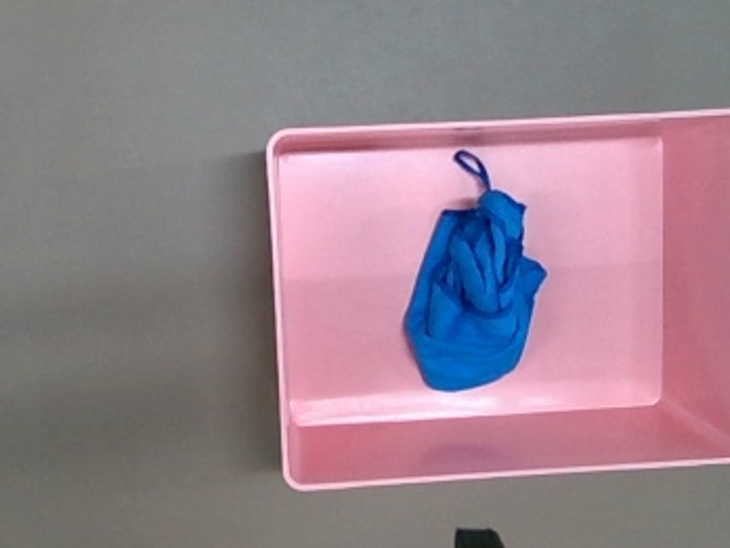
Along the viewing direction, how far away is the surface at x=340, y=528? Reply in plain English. Looks like 656 mm.
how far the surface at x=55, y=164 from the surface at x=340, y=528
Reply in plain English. Looks like 361 mm.
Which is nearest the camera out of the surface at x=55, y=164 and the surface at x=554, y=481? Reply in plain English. It's the surface at x=55, y=164.
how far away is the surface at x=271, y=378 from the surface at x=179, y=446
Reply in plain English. That's roughly 90 mm.
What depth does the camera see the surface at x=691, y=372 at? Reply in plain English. The camera is 635 mm from the surface at x=691, y=372.
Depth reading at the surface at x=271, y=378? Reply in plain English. It's 630 mm away.
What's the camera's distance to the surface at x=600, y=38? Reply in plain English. The camera is 626 mm from the surface at x=600, y=38.
